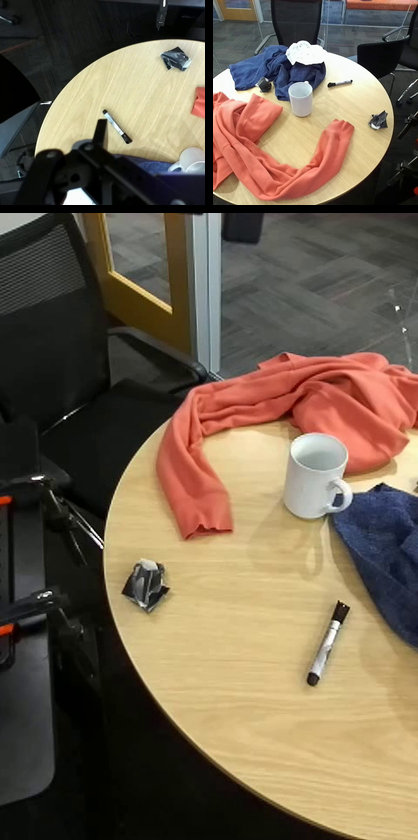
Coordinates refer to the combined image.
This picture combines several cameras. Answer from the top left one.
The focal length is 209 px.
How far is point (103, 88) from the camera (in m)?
0.666
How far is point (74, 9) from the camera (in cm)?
131.4
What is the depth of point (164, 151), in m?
0.675
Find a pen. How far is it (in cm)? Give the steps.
Pixel: (116, 124)
Edge pixels: (102, 110), (130, 143)
Apparent size = √((130 − 102)² + (143 − 110)²) = 43 px
Real size ≈ 13.6 cm
Depth = focal length × real size ÷ apparent size = 209 × 13.6 ÷ 43 = 66.1 cm
